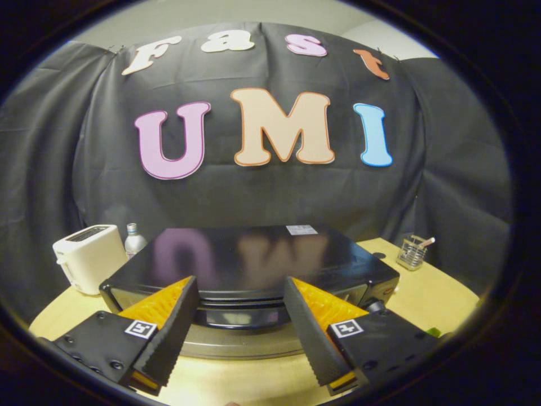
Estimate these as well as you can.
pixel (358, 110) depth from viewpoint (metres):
0.591
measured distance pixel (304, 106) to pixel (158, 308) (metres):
0.700
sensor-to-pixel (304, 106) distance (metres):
0.564
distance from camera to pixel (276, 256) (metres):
0.219
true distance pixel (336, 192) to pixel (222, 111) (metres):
0.508
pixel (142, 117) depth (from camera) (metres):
0.492
